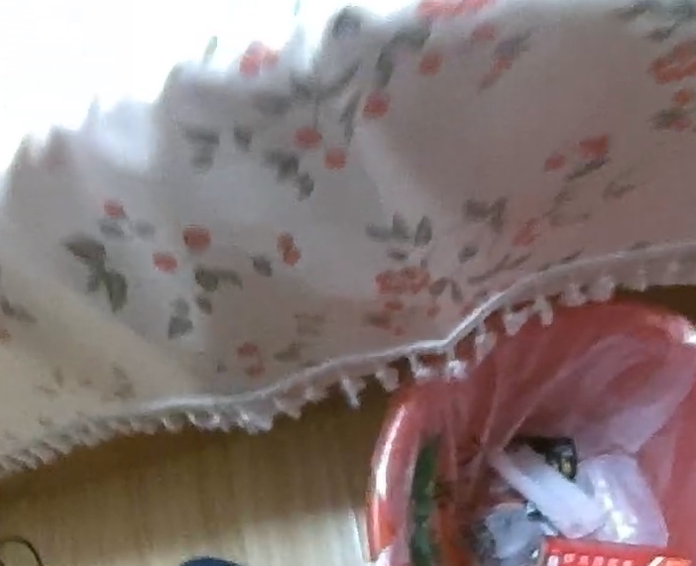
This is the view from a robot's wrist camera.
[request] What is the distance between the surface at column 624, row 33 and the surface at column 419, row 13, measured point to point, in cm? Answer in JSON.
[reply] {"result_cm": 7.4}
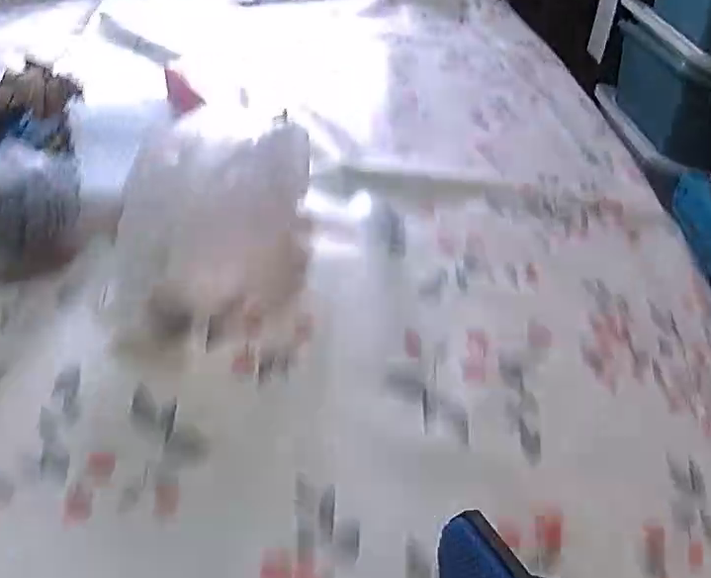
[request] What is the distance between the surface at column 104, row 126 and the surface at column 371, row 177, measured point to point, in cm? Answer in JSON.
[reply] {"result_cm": 18.6}
